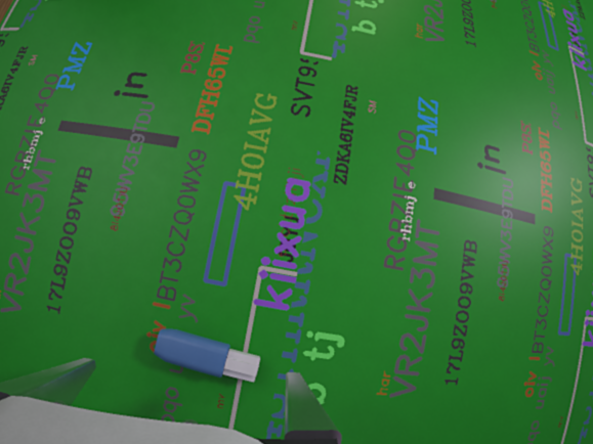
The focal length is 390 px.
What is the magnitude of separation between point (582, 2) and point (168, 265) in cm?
42.1

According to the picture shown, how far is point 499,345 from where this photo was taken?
0.640 ft

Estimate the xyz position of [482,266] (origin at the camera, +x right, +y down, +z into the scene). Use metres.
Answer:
(0.105, 0.025, 0.202)

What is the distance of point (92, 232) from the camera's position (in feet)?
0.596

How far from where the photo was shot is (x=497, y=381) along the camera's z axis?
0.191 meters

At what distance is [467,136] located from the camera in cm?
21.6

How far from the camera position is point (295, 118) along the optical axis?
0.673 ft

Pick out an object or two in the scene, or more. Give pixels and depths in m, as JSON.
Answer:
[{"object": "plug", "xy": [205, 355], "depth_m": 0.165}]

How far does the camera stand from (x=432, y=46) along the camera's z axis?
0.742 ft

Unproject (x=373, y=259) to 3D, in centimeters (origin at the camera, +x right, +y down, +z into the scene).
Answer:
(3.9, 1.9, 19.6)

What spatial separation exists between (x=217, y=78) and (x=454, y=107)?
141 mm

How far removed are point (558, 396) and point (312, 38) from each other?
0.889ft

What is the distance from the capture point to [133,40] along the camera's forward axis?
0.670 feet

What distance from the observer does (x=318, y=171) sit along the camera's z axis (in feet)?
0.659

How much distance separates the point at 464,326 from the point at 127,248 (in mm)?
182
